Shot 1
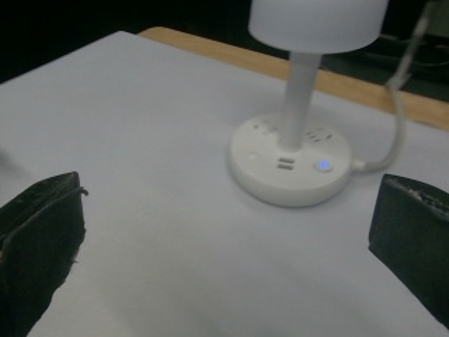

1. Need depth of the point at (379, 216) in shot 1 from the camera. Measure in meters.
Around 0.087m
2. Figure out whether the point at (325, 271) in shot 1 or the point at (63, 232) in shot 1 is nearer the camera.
The point at (63, 232) in shot 1
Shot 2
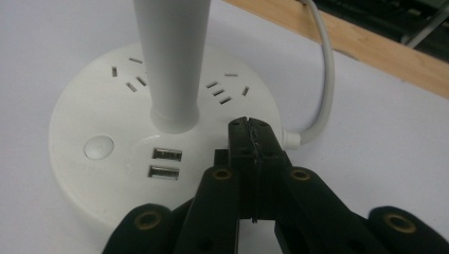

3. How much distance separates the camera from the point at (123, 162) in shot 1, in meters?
Around 0.332m
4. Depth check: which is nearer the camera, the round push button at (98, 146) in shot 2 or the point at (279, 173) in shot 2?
The point at (279, 173) in shot 2
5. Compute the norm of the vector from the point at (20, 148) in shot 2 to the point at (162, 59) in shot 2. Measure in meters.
Around 0.108m
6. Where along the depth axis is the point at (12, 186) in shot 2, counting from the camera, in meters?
Around 0.115m
